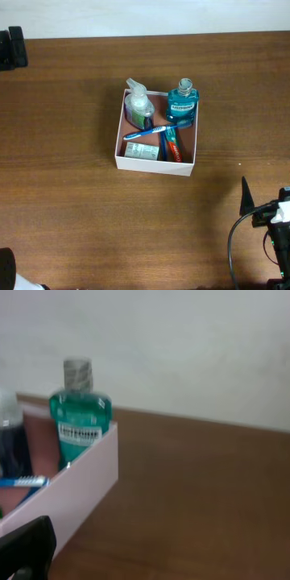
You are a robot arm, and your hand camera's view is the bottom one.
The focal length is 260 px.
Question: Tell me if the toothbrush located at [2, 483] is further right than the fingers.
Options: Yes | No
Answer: No

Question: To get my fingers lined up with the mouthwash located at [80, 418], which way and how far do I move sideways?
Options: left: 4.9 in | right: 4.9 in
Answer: left: 4.9 in

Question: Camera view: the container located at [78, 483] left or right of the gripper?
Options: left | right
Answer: left

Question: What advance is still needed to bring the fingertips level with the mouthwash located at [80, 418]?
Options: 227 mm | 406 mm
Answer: 227 mm

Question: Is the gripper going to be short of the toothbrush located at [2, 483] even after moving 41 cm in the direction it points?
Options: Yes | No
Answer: No

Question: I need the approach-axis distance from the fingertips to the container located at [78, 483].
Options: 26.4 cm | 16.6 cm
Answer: 16.6 cm

